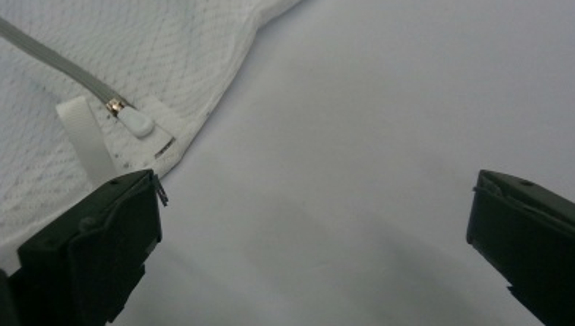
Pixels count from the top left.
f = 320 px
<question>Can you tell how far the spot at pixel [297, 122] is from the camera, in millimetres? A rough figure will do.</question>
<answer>152</answer>
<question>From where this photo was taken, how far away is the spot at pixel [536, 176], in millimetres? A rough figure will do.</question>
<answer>138</answer>
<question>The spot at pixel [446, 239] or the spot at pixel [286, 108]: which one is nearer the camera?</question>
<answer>spot at pixel [446, 239]</answer>
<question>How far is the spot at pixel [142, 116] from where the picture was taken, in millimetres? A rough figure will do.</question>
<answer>147</answer>
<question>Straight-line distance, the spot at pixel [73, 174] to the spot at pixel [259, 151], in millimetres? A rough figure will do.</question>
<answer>84</answer>
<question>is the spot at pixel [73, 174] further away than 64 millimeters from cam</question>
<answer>Yes</answer>
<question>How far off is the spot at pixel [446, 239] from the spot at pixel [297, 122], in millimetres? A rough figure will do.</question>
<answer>81</answer>
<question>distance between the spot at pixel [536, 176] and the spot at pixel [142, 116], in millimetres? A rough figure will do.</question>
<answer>178</answer>
